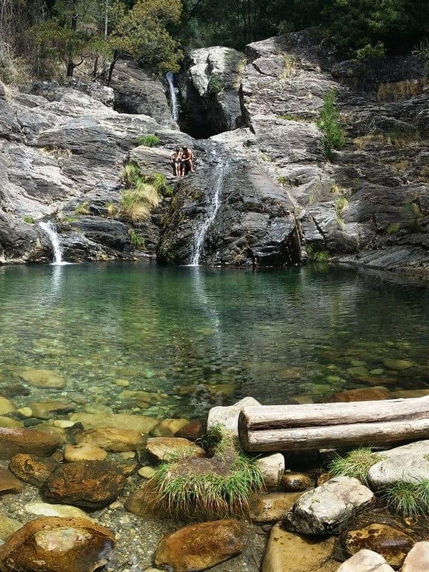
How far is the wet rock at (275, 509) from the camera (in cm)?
284.4
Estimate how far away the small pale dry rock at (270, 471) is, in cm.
303.5
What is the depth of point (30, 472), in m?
3.275
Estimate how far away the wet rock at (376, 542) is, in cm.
241.0
